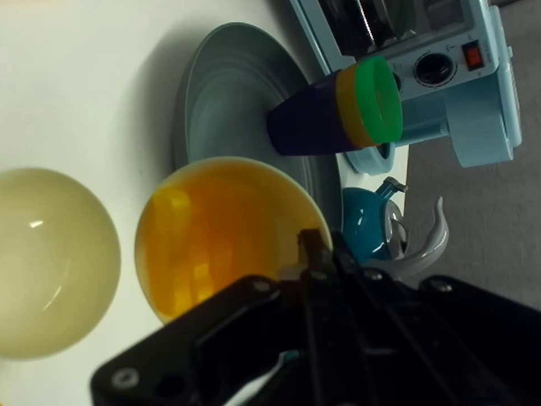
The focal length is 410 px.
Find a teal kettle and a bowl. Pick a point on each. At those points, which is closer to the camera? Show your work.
Teal kettle: pixel (375, 232), depth: about 45.8 cm
Bowl: pixel (25, 255), depth: about 19.7 cm
Comparison: 19.7 < 45.8
Closer to the camera: bowl
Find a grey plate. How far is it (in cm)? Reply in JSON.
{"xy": [243, 75], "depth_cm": 38.5}
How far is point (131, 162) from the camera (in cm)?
27.7
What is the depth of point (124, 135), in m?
0.276
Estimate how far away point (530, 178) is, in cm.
119.8
